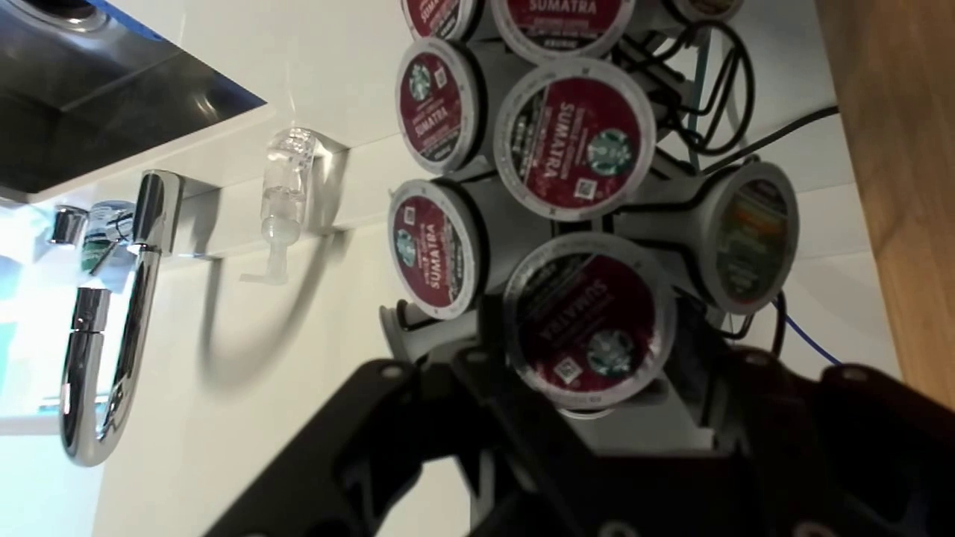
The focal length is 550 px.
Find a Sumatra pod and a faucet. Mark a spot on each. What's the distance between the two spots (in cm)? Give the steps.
Sumatra pod: pixel (590, 329), depth ~ 15.3 cm
Faucet: pixel (136, 320), depth ~ 69.6 cm
Difference across the image ~ 47.2 cm
Depth difference = 69.6 - 15.3 = 54.3 cm
Total distance = sqrt(difference across the image**2 + depth difference**2) = sqrt(47.2**2 + 54.3**2) = 71.9 cm
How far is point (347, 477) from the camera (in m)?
0.089
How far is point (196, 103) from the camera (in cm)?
79.4
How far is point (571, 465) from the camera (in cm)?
8.3
